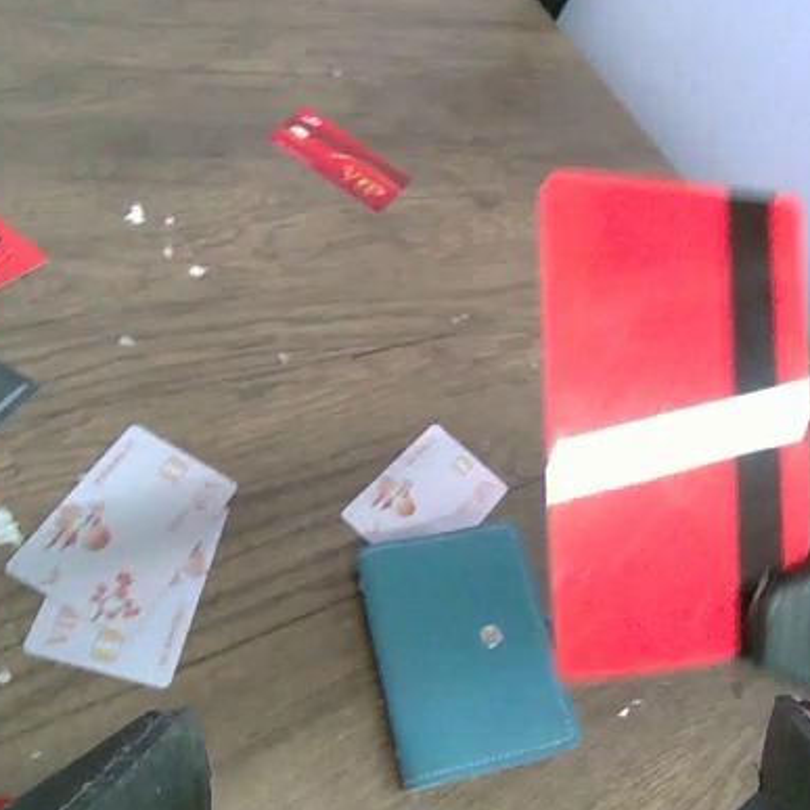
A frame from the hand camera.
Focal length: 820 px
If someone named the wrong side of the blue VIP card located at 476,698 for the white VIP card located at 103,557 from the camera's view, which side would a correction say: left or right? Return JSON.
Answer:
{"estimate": "left"}
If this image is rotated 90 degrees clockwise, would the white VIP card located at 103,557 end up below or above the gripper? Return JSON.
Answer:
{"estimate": "above"}
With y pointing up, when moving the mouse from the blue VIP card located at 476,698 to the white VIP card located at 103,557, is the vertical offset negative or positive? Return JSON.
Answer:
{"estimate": "positive"}
